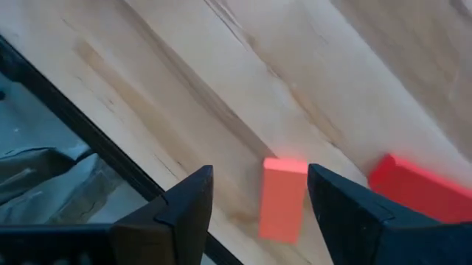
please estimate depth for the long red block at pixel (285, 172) About 16.2 cm
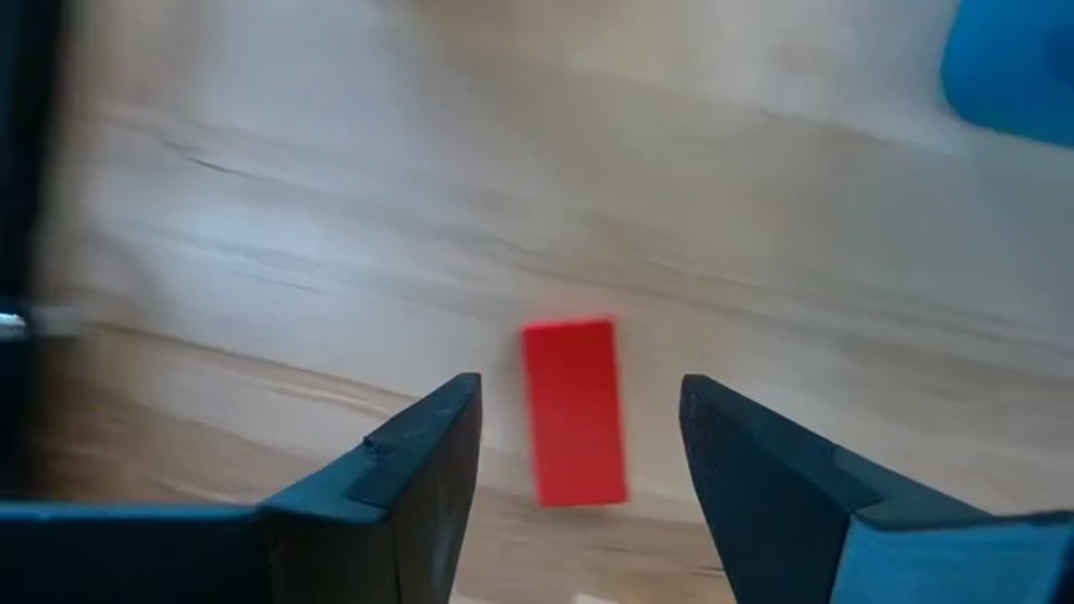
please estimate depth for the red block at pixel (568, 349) About 18.6 cm
